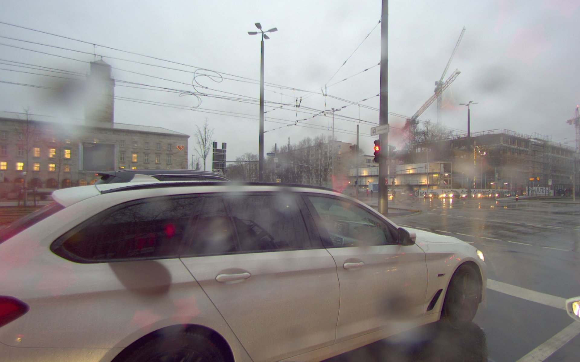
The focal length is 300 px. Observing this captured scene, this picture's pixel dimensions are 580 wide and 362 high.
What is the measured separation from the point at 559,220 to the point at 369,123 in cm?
863

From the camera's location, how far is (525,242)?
24.2 feet

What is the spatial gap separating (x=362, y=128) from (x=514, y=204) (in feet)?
109

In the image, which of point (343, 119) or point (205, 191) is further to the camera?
point (343, 119)

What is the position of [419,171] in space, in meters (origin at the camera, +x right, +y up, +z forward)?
(32.58, 2.85, 76.36)

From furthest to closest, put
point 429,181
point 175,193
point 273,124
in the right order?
point 429,181
point 273,124
point 175,193

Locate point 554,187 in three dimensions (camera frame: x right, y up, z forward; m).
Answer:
(54.41, -0.89, 61.69)

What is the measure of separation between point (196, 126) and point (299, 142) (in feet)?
25.5

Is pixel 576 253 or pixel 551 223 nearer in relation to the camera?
pixel 576 253

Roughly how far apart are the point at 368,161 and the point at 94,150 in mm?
46854

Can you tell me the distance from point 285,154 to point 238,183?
21421 mm

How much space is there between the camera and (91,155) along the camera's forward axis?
152 ft

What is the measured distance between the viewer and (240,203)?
2197mm

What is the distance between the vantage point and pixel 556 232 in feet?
29.9

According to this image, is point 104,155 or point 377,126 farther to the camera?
point 104,155

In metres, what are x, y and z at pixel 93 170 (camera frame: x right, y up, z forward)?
(-31.06, 1.92, 46.39)

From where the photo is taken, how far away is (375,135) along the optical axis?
48.6ft

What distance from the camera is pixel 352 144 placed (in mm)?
15362

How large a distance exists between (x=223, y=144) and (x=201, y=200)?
138 ft

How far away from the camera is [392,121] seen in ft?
47.1

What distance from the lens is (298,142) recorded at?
2342cm

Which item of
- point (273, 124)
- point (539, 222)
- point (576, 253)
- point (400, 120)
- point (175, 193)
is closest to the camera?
point (175, 193)

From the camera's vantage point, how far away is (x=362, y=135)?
15.3 m
